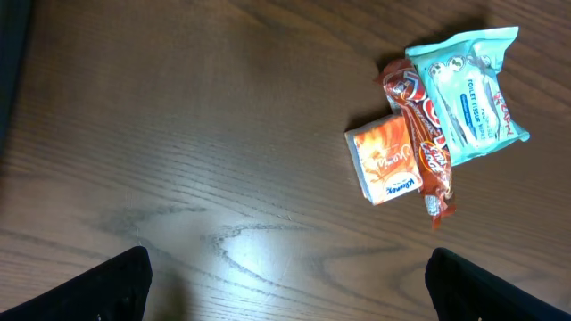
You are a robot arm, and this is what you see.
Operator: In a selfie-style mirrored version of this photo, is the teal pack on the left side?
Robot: Yes
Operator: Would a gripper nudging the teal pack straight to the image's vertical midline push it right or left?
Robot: Left
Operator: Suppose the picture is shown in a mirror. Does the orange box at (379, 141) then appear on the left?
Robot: Yes
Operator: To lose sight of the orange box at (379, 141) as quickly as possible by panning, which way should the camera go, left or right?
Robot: Left
